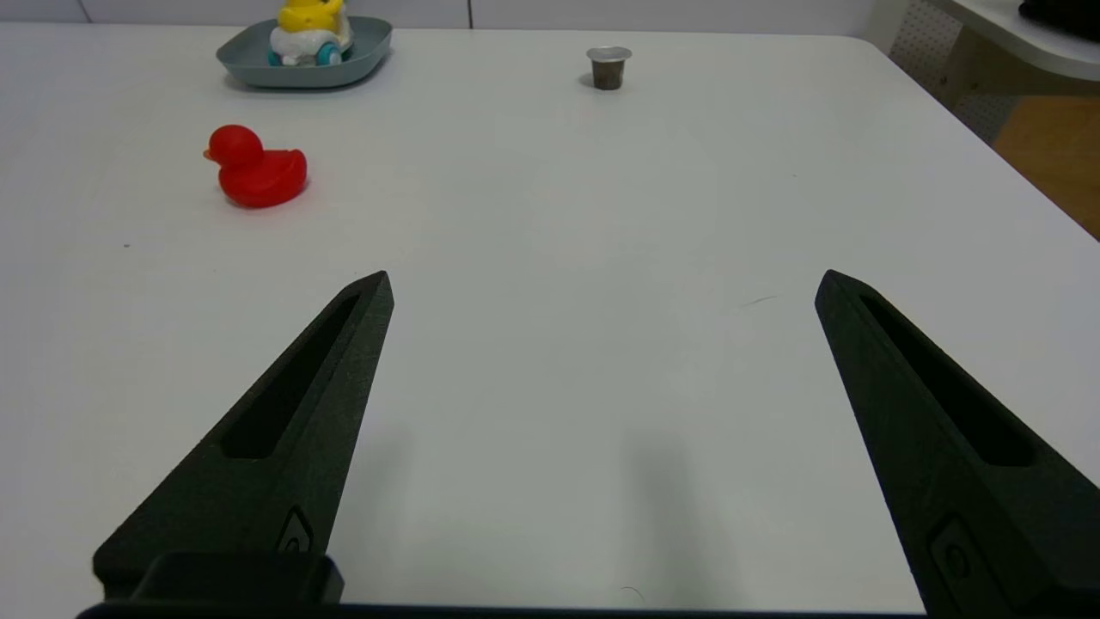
The toy located at column 261, row 177 sits 32.3 cm from the camera.
From the image, the width of the toy located at column 261, row 177 is estimated at 3.5 cm.
